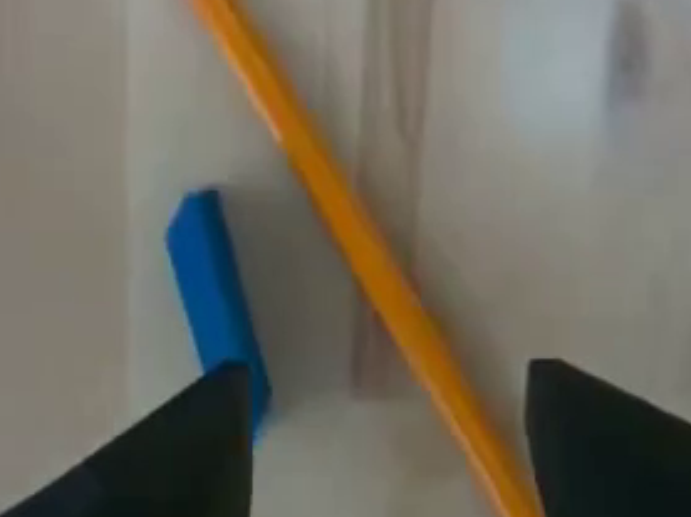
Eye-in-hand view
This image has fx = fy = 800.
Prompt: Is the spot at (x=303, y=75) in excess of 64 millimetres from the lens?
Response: yes

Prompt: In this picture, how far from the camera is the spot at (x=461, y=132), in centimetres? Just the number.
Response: 15.1

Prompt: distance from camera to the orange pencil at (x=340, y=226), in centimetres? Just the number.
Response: 15.0

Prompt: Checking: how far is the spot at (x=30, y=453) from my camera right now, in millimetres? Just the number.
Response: 164

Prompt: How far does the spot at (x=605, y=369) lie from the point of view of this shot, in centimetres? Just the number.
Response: 15.8

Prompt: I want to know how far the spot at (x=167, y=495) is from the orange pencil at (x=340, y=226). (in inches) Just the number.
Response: 3.4

